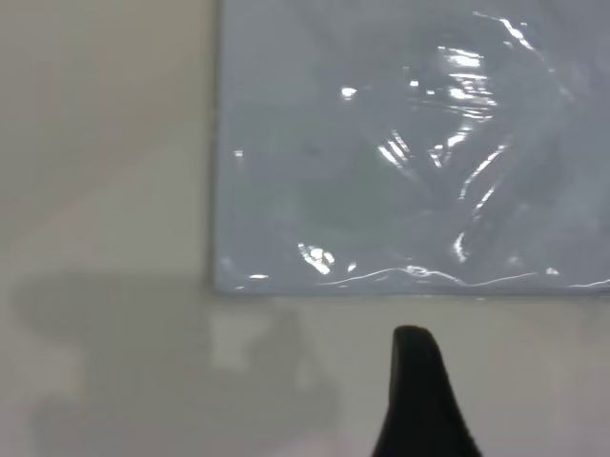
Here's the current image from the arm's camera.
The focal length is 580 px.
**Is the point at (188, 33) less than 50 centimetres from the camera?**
yes

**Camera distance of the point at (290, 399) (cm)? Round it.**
~31 centimetres

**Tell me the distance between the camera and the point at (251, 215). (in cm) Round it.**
~32 centimetres

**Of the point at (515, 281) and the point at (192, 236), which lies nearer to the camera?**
the point at (192, 236)

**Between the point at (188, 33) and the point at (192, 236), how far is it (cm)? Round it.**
~11 centimetres

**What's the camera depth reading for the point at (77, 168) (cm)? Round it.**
~30 centimetres

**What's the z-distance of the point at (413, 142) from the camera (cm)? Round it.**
~36 centimetres

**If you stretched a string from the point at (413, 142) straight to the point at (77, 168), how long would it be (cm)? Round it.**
~19 centimetres

